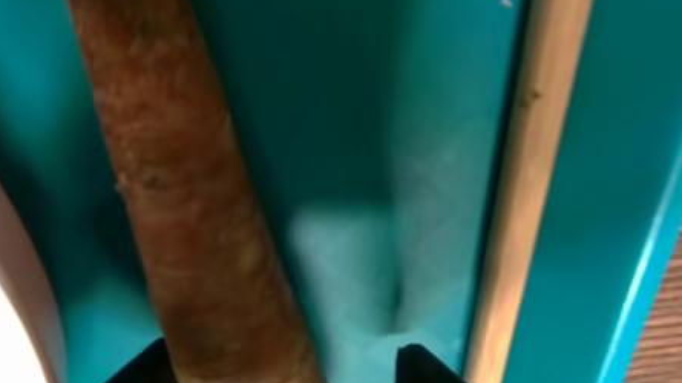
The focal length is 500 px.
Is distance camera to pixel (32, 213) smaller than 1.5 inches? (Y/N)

N

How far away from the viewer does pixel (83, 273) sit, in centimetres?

Around 8.8 centimetres

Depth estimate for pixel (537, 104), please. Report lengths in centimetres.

Around 8.0 centimetres

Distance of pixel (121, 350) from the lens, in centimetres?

Around 9.7 centimetres

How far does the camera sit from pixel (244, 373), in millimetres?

Around 78 millimetres

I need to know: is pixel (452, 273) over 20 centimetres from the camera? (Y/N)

N

